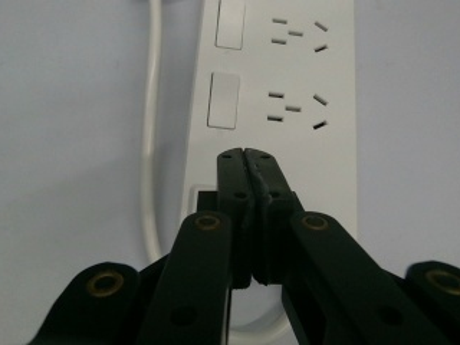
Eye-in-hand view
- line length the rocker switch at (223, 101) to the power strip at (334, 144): 6 cm
